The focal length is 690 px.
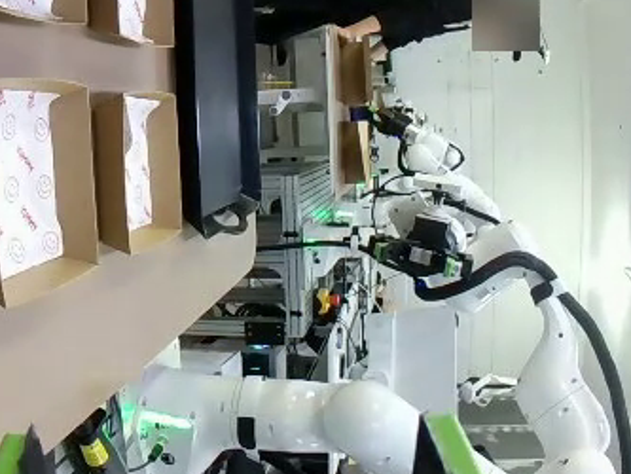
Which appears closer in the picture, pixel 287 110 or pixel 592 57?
pixel 287 110

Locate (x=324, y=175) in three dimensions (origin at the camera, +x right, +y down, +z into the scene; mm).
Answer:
(42, -261, 2913)

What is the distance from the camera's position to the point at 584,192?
4.447 meters

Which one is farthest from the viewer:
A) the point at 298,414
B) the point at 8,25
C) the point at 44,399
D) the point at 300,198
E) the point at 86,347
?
the point at 300,198

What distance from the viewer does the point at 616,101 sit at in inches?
161.47

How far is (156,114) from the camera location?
2.310 ft

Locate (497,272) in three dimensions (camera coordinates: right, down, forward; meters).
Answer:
(0.273, 0.053, 1.006)

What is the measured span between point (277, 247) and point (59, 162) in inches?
79.50

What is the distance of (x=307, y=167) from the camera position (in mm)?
2809

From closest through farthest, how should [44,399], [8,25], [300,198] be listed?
[8,25] → [44,399] → [300,198]

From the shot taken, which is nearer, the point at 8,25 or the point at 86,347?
the point at 8,25

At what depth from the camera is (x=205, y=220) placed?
0.837 meters

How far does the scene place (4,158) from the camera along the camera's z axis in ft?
1.451

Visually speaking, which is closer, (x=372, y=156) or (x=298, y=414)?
(x=298, y=414)

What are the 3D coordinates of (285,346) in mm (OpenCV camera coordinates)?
(-120, 445, 2778)

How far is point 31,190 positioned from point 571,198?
444.1cm

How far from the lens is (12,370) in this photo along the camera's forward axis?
452 millimetres

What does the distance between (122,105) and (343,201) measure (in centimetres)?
246.4

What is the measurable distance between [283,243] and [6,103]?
2.103 meters

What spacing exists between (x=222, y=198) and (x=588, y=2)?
4.143 meters

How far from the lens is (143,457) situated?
95.0 cm

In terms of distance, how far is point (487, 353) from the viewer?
422.6 centimetres

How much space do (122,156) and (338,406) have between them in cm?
54.7
